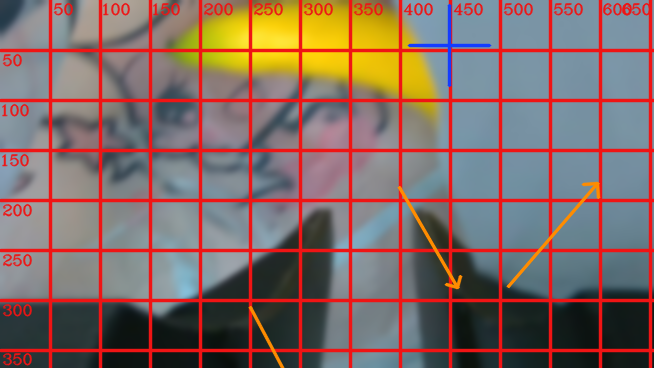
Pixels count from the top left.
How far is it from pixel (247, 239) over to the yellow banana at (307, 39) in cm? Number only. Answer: 11.8
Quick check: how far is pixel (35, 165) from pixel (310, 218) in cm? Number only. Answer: 17.4
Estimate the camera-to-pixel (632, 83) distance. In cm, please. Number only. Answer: 21.2
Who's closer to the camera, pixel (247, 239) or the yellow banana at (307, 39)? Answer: yellow banana at (307, 39)
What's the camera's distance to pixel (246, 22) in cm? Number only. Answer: 20.4
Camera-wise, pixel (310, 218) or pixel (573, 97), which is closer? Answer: pixel (310, 218)
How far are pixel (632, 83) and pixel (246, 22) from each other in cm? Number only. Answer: 18.8
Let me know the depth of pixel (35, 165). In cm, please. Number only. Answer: 24.3
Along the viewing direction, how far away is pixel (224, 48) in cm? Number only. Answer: 20.8
